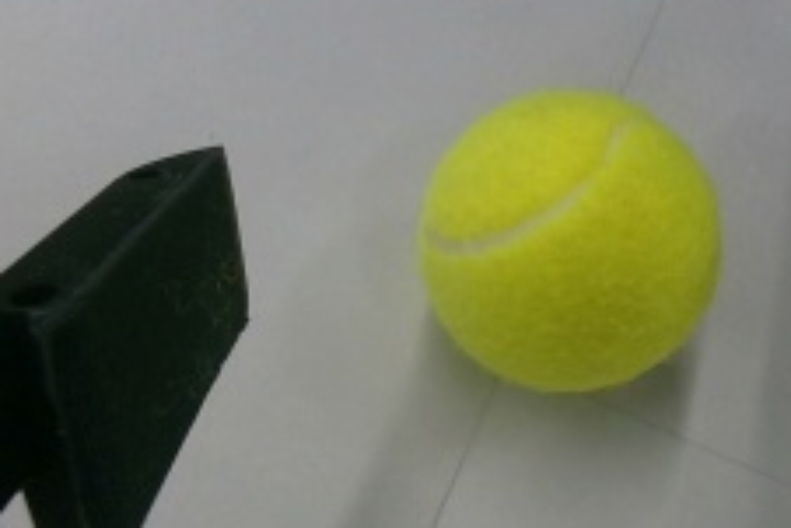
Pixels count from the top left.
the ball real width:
6.2 cm
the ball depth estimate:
14.2 cm
